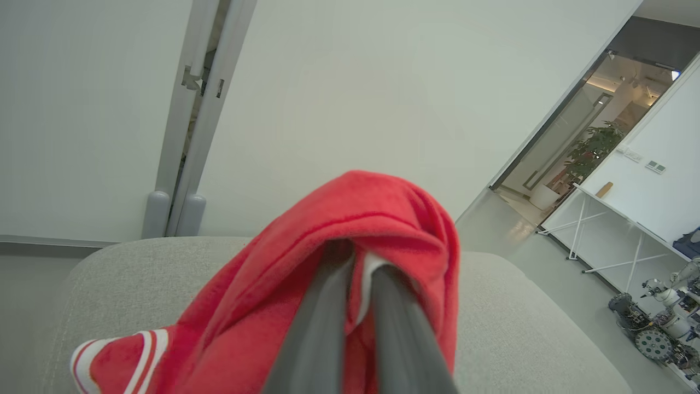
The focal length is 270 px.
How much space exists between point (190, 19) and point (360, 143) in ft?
1.400

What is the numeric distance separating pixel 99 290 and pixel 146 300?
0.051 metres

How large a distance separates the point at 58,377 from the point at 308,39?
0.561 metres

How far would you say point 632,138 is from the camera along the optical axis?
2824 millimetres

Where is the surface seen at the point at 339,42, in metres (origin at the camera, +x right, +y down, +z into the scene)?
(-0.019, -0.303, 0.526)

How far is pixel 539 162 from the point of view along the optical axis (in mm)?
4150

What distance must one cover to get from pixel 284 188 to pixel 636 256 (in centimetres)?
372.4

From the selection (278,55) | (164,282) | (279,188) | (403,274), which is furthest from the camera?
(279,188)

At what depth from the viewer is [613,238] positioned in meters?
2.818

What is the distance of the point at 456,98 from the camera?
2.379 feet

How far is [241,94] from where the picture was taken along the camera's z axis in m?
0.518

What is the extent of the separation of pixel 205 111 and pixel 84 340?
41.1 cm

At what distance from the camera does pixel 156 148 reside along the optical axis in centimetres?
51.3

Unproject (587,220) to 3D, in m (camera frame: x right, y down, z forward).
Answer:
(2.778, 0.286, 3.059)

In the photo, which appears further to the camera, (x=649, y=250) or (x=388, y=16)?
(x=649, y=250)

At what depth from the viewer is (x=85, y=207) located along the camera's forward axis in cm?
52.2

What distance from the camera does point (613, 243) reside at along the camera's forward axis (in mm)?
2812

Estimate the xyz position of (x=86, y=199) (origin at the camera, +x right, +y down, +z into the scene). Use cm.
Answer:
(-52.6, 0.7, 51.4)

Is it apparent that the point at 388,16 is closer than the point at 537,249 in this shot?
Yes

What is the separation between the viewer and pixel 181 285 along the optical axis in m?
0.293

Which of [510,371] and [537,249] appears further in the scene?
[537,249]

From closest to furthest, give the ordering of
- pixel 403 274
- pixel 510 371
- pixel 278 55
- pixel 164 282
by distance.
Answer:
1. pixel 403 274
2. pixel 164 282
3. pixel 510 371
4. pixel 278 55

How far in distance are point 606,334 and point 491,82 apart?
2.474 metres
